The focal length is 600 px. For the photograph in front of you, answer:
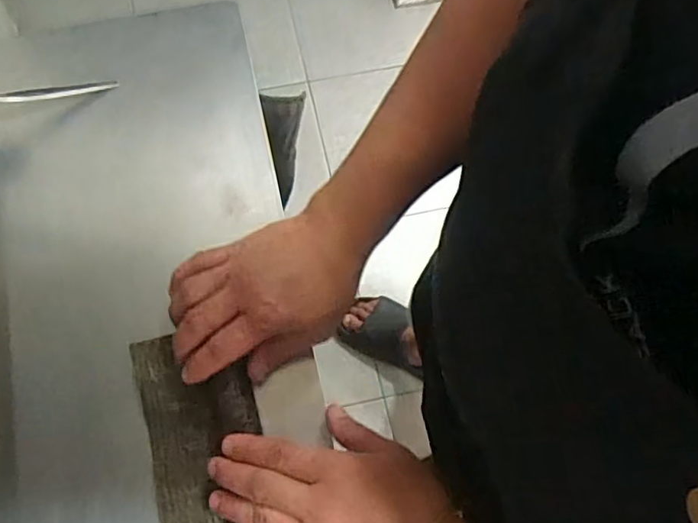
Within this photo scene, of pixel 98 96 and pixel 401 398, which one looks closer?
pixel 98 96

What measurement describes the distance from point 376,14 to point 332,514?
4.858ft

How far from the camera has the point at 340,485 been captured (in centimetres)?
37.8

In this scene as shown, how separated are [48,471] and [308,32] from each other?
1.389 metres

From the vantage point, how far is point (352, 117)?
1.481 m

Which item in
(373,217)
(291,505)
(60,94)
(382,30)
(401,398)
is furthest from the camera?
(382,30)

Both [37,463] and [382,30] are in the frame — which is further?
[382,30]

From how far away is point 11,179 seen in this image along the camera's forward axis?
522 millimetres

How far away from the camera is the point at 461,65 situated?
0.400m

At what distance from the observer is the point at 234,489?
0.407m

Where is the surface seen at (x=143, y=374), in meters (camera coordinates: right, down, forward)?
(-0.163, 0.090, 0.463)

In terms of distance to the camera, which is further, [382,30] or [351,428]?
[382,30]

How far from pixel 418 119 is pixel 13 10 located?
1450 millimetres

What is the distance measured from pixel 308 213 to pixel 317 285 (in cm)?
5.8

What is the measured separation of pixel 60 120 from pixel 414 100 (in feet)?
1.070

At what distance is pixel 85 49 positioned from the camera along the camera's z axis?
1.783 feet

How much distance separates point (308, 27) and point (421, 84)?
130.4cm

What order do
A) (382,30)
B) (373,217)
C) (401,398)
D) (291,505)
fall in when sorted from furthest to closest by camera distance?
1. (382,30)
2. (401,398)
3. (373,217)
4. (291,505)

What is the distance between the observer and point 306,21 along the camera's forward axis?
1612mm

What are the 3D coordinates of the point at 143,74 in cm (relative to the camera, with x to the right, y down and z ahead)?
(-19.1, -17.4, 55.4)

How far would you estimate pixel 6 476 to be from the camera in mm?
436

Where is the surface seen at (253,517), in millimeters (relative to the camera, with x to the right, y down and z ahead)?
(-64, 172, 393)

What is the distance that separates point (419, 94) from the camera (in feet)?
1.362
